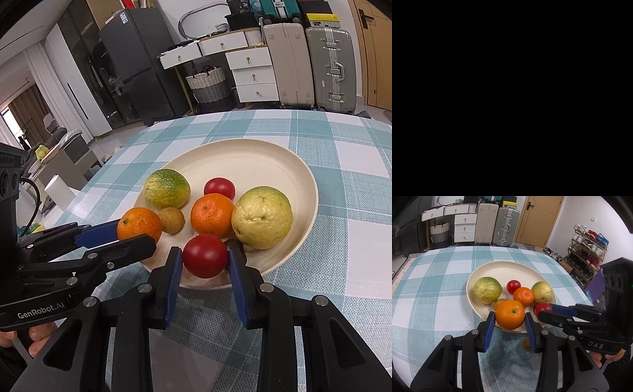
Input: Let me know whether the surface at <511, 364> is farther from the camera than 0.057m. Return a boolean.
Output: True
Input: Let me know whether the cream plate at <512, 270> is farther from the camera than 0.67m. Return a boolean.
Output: False
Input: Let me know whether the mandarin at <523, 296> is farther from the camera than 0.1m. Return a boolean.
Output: True
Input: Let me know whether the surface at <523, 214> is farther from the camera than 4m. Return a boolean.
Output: False
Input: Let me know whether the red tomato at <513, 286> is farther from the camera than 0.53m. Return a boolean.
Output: False
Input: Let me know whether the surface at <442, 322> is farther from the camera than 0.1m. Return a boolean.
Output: True
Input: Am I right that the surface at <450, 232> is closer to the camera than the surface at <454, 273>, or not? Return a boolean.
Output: False
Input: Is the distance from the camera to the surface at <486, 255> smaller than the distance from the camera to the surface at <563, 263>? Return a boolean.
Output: True
